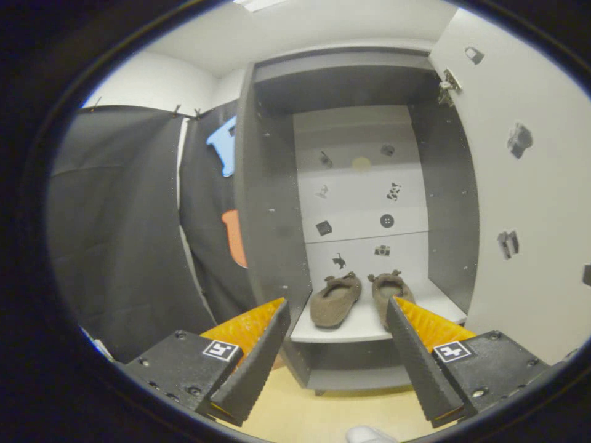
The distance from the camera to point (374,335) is 27.6 centimeters.
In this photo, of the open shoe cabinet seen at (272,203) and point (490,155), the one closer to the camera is point (490,155).
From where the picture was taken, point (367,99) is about 42.8 centimeters away.
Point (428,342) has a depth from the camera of 6.7 centimeters.
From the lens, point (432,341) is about 6.6 centimeters away.
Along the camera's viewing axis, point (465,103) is 15.9 centimeters out.
